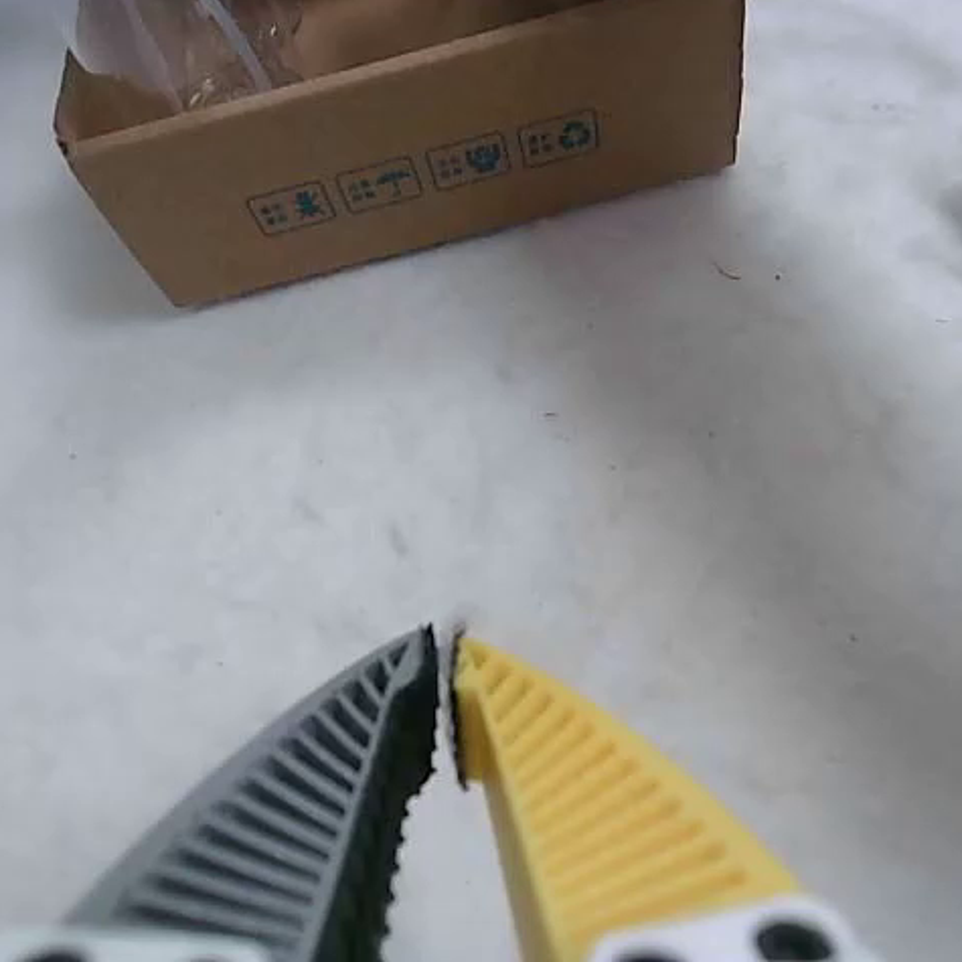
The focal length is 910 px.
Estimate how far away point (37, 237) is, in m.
0.32
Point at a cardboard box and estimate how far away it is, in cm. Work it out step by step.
Location: (505, 126)
Endpoints: (85, 188), (739, 106)
Size in pixels = √((739 − 85)² + (188 − 106)²) = 659 px
Real size ≈ 17.5 cm
Depth = focal length × real size / size in pixels = 910 × 17.5 / 659 = 24.2 cm
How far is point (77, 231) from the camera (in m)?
0.32
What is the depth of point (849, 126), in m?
0.26
